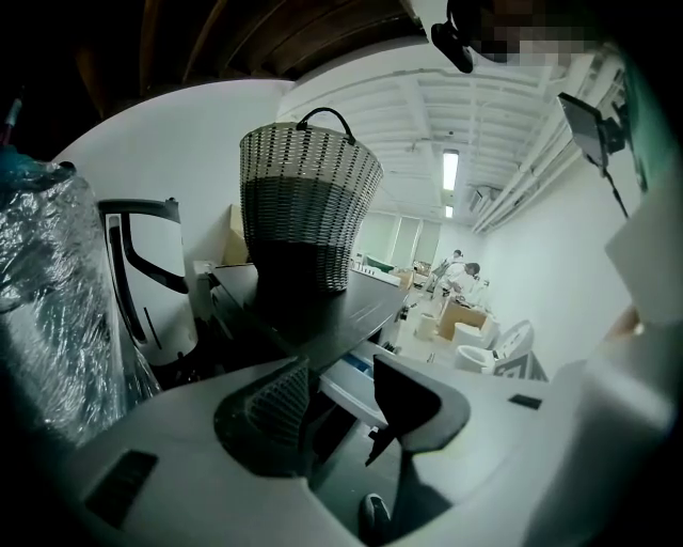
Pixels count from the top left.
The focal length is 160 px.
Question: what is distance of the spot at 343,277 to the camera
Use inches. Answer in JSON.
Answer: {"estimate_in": 19.5}

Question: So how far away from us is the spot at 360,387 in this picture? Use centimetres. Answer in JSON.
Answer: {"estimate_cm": 24.8}

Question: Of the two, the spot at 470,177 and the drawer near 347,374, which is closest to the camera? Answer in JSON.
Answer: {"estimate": "drawer near 347,374"}

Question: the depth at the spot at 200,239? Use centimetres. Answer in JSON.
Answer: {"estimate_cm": 102.9}

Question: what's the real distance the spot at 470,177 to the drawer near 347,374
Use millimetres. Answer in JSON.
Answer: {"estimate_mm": 3425}

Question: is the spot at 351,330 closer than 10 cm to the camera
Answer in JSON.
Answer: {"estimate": false}

